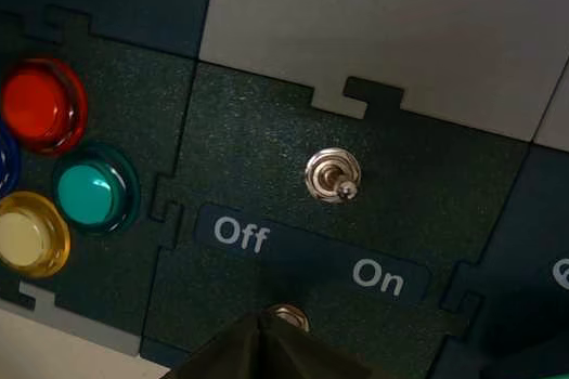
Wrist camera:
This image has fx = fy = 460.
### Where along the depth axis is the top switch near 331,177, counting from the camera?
That's 14.2 cm.

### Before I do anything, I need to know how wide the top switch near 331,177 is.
Best guess: 1.7 cm.

